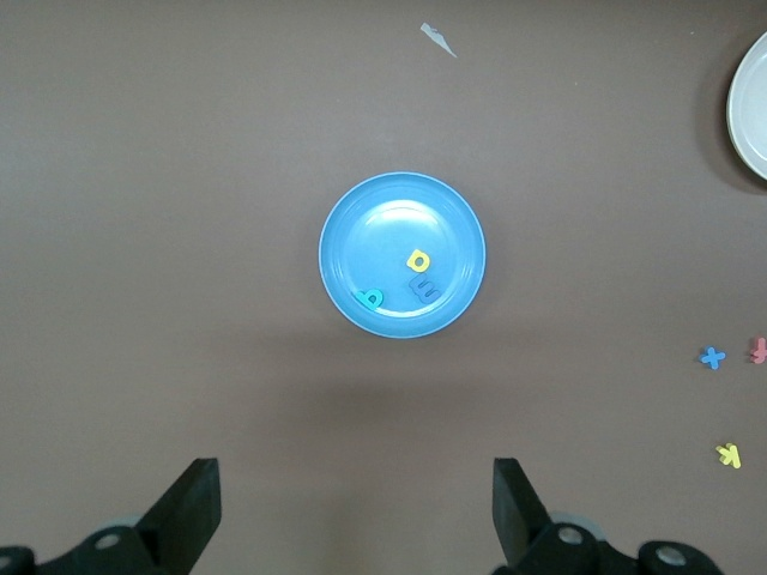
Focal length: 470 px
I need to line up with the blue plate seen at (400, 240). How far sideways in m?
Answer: Right: 0.026 m
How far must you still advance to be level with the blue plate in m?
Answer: 0.411 m
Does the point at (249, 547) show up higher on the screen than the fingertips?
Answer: No
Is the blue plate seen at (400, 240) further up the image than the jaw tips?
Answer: Yes
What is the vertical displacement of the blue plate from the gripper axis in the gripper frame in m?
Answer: Up: 0.090 m
